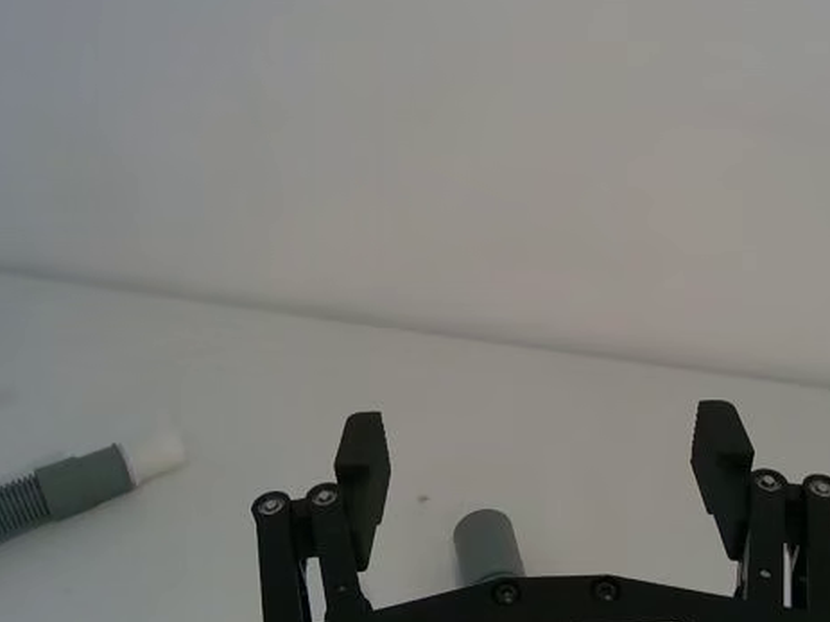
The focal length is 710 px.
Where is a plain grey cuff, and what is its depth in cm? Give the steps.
Pixel: (486, 547)
Edge pixels: (455, 551), (515, 539)
Apparent size = sqrt((515 - 455)^2 + (551 - 539)^2) = 61 px
True size ≈ 2.5 cm
Distance from the camera = focal length * true size / apparent size = 710 * 2.5 / 61 = 29.1 cm
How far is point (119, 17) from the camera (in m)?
0.430
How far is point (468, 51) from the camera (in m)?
0.395
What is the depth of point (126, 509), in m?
0.339
